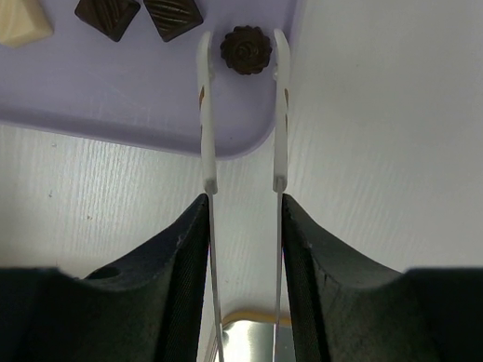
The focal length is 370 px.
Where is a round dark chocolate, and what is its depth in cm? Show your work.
Pixel: (247, 49)
Edges: (231, 32), (262, 68)
Size in pixels = √((262 − 231)² + (68 − 32)²) = 48 px
Physical size ≈ 2.8 cm
Distance from the camera = focal length × physical size / size in pixels = 370 × 2.8 / 48 = 21.6 cm
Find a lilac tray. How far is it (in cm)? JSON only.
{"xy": [75, 82], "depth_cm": 22.2}
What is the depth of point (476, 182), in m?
0.250
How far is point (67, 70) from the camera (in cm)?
22.0
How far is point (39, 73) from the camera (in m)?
0.219
